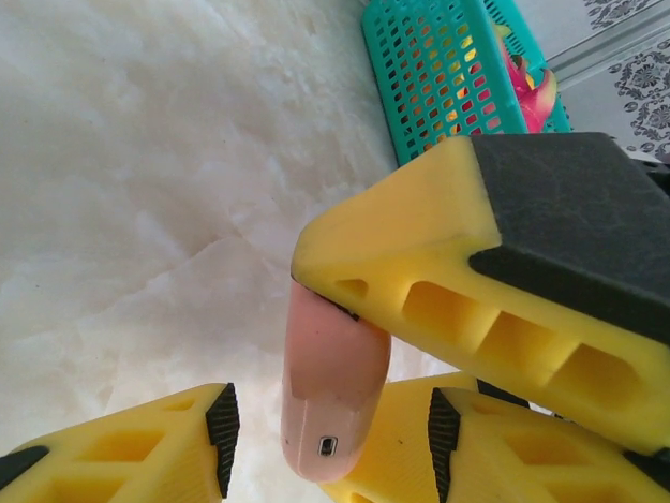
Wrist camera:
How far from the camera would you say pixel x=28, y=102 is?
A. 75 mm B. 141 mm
B

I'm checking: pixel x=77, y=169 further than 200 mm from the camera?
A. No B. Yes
A

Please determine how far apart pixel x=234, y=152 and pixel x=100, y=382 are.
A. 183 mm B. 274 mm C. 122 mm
C

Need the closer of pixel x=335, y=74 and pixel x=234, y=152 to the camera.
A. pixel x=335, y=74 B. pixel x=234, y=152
B

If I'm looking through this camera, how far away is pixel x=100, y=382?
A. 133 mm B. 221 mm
A

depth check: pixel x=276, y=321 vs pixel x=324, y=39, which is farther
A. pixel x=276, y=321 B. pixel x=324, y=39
B

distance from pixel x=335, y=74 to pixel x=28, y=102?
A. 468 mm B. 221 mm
B

